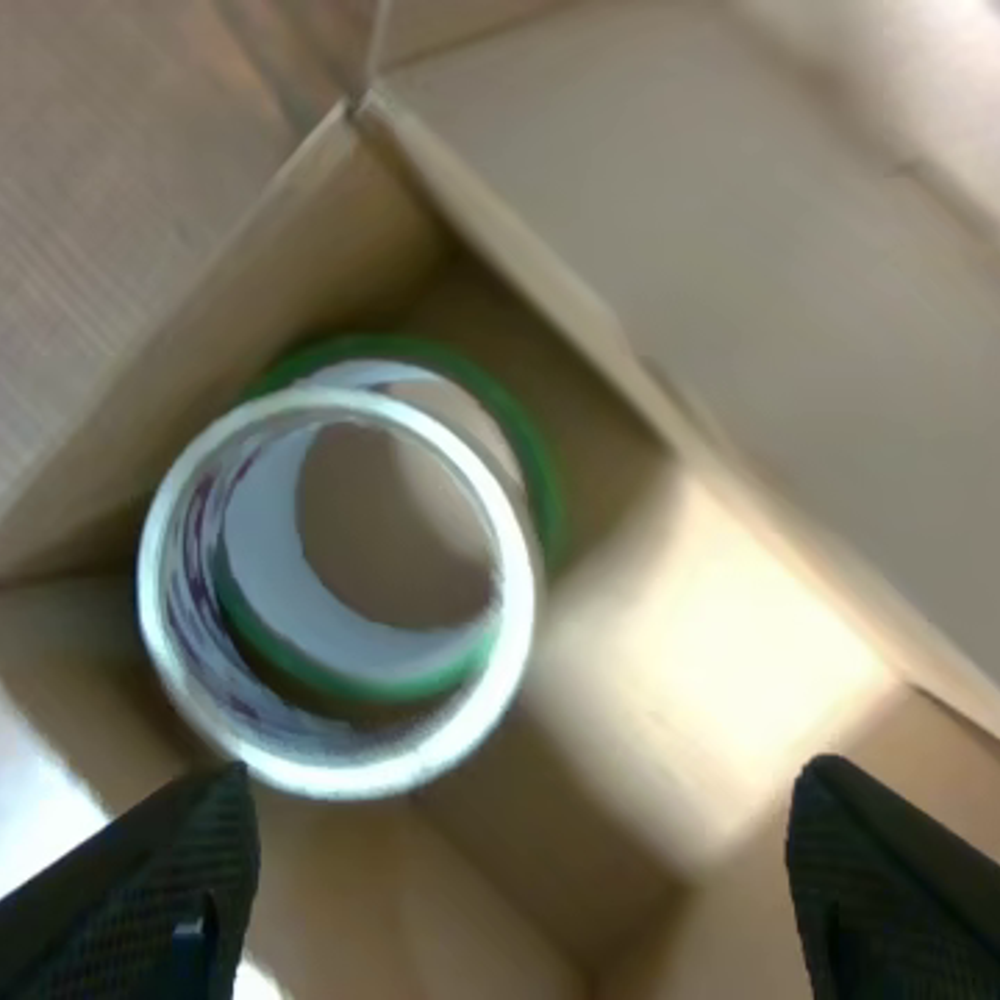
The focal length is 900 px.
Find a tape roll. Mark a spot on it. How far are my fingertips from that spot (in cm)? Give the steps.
Where the fingertips would meet: at (517, 826), depth ≈ 9.5 cm
Tape roll: at (326, 759), depth ≈ 20.2 cm
Forward = object depth - fingertip depth = 20.2 - 9.5 = 10.7 cm
Right of the fingertips ≈ -4.3 cm
Down from the fingertips ≈ 2.5 cm
Straight-line distance = √(forward² + right² + down²) = √(10.7² + (-4.3)² + 2.5²) = 11.8 cm
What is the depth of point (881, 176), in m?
0.24
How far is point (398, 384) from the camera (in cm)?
21.0
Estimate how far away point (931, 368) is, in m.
0.21
